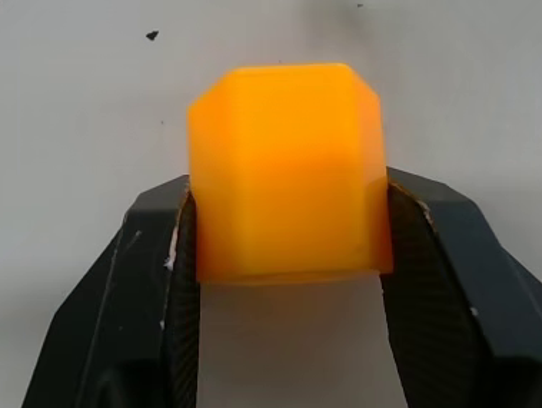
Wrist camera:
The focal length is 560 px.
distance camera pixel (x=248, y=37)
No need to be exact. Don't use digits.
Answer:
One hundred nine millimetres.
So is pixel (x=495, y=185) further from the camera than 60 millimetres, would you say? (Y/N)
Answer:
Y.
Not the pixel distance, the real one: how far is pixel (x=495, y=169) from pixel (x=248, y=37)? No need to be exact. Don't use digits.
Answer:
Fifty-three millimetres.
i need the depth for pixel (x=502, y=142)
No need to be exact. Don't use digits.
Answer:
One hundred eight millimetres.
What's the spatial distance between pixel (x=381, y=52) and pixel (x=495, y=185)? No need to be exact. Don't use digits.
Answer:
Thirty-three millimetres.
